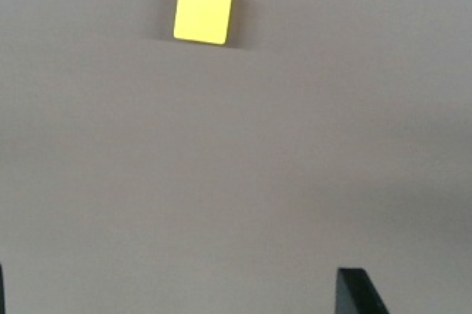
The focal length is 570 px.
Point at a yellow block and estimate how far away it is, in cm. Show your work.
Position in the image: (203, 8)
Endpoints: (177, 11), (229, 17)
Span in pixels = sqrt((229 - 177)^2 + (17 - 11)^2) = 52 px
Physical span ≈ 5.0 cm
Depth = focal length * physical span / span in pixels = 570 * 5.0 / 52 = 54.8 cm
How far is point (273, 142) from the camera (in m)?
0.608
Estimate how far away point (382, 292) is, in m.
0.634
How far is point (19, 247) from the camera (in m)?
0.660
